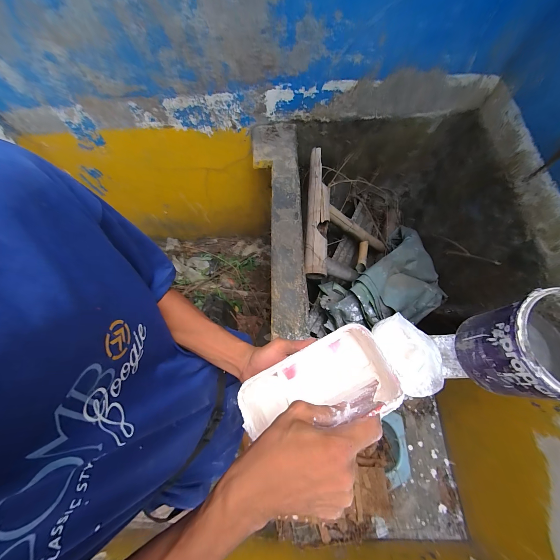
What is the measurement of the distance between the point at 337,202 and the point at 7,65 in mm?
1246

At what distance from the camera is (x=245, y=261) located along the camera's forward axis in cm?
146.0

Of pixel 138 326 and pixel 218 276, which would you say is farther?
pixel 218 276

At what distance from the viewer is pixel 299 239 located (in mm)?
711

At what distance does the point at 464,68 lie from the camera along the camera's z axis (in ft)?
2.395

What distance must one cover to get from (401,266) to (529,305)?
1.745ft

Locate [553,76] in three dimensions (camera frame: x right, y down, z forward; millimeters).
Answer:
(675, -503, 610)

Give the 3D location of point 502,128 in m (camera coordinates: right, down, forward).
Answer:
(0.679, -0.462, 0.753)

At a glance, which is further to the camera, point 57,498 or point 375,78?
point 375,78

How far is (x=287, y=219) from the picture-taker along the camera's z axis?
2.393ft

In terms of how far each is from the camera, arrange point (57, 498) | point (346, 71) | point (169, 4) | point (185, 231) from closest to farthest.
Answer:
point (57, 498), point (169, 4), point (346, 71), point (185, 231)

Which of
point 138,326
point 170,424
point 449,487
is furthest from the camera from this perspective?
point 449,487

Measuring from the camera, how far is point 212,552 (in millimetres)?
199

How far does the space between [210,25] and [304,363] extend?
837 mm

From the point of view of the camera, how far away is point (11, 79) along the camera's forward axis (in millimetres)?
731

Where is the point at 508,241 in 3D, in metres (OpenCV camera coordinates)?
(0.699, -0.118, 0.755)

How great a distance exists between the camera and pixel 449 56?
70.2 centimetres

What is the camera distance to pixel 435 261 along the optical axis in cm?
103.4

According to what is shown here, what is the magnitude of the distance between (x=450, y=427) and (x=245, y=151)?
4.647ft

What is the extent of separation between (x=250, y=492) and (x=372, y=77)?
3.270 feet

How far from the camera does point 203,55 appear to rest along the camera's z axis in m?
0.680

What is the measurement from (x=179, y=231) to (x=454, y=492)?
1.833 meters

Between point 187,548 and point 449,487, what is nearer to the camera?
point 187,548
